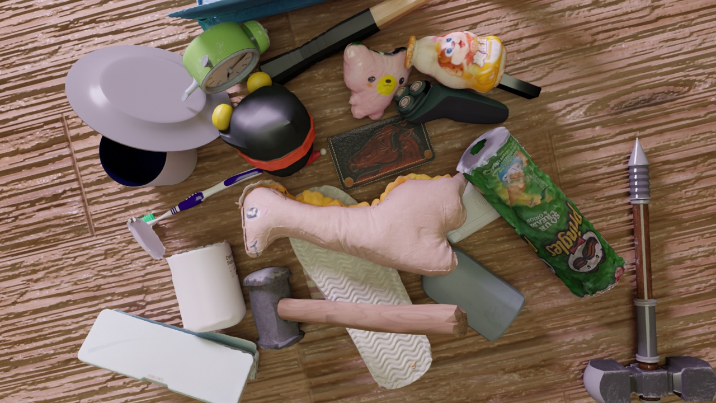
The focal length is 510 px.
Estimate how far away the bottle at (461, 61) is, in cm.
57.6
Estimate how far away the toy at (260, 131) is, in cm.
60.8
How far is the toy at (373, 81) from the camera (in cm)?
61.6
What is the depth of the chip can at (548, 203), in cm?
59.2
